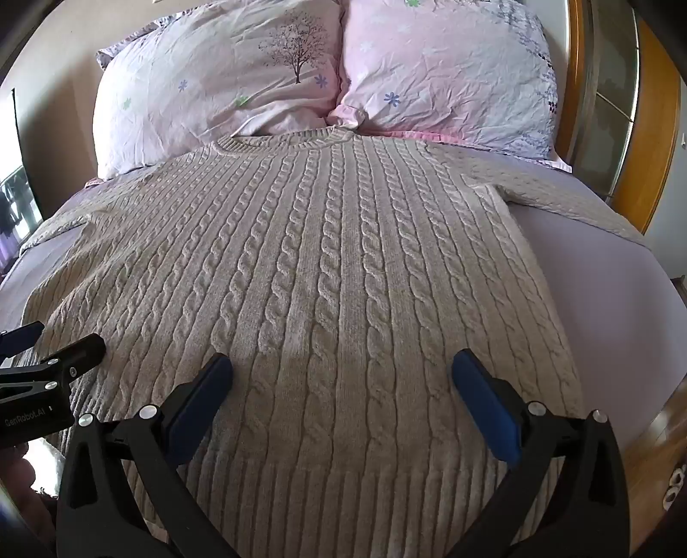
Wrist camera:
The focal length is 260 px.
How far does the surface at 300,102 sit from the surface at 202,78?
0.169 m
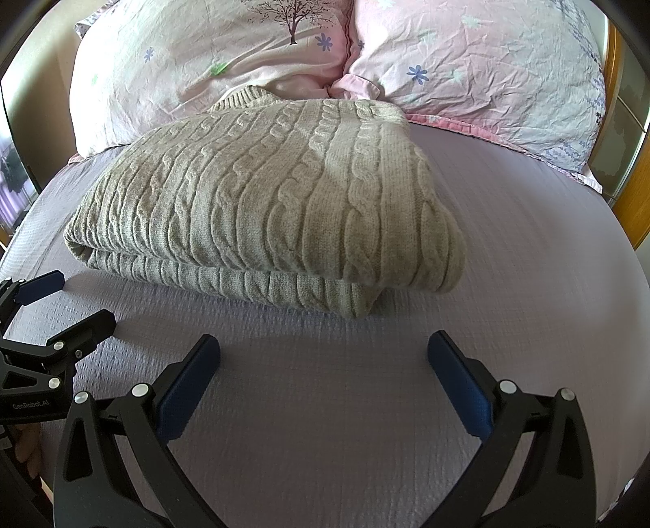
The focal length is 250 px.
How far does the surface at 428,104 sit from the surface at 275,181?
0.270 m
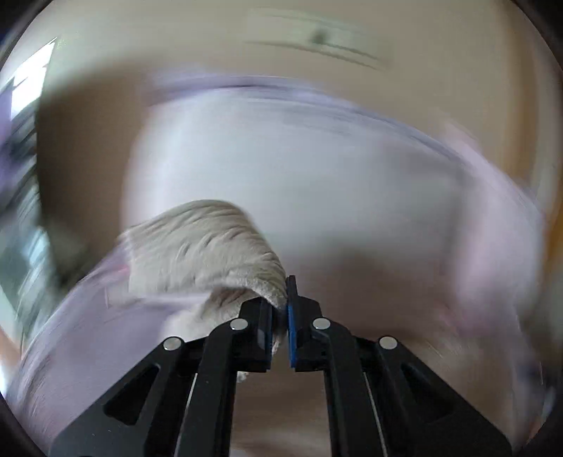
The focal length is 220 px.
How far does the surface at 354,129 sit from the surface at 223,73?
0.206 m
